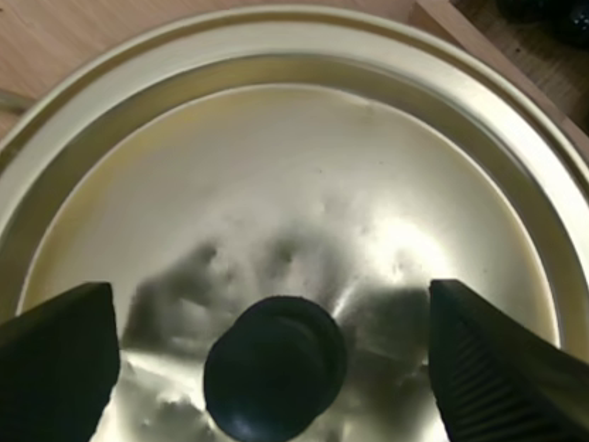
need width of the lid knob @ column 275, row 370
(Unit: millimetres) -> About 24 mm.
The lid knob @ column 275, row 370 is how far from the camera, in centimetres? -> About 10.3 cm.
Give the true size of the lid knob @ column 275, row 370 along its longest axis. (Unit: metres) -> About 0.034 m.
